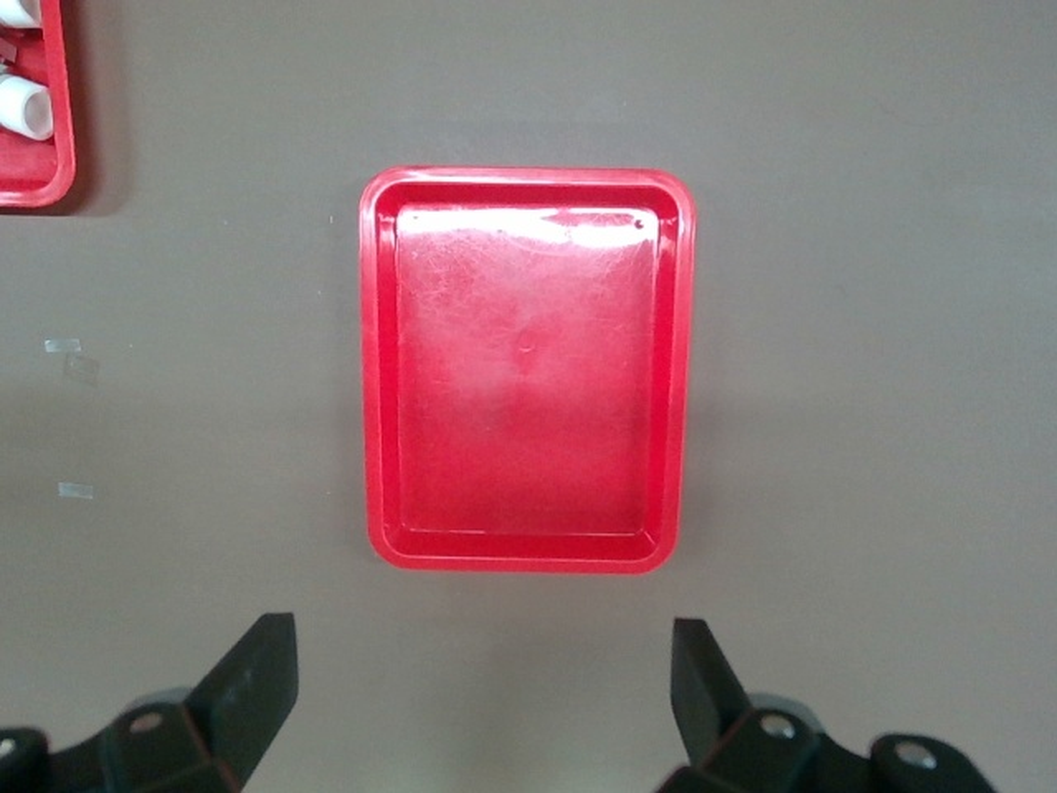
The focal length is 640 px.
Q1. Tell me how wide the tray at pixel (526, 372) is.
A1. 26 cm

